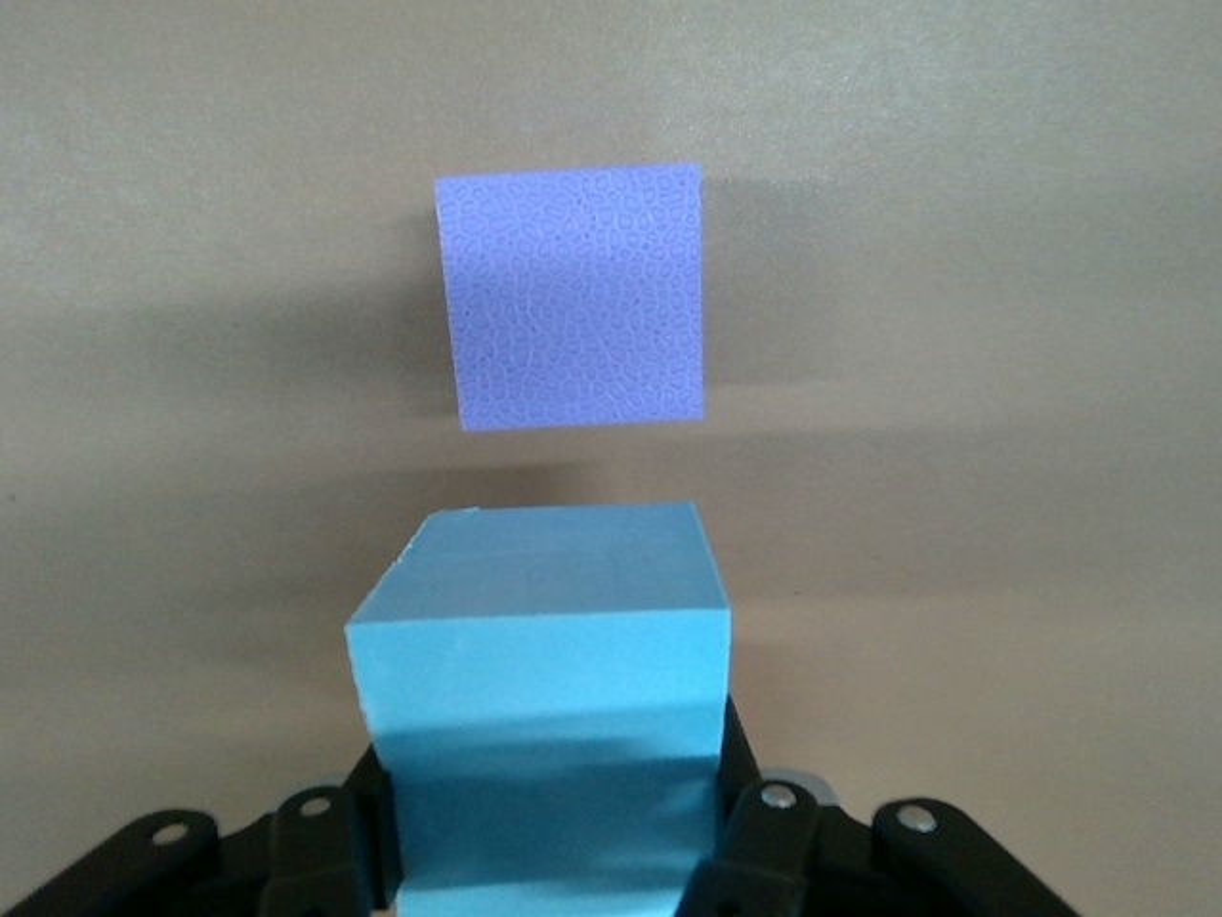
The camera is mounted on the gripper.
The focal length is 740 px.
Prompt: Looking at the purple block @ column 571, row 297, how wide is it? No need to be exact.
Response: 6 cm

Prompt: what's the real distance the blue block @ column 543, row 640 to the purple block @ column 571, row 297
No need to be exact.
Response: 8 cm

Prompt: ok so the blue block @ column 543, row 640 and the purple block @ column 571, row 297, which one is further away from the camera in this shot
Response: the purple block

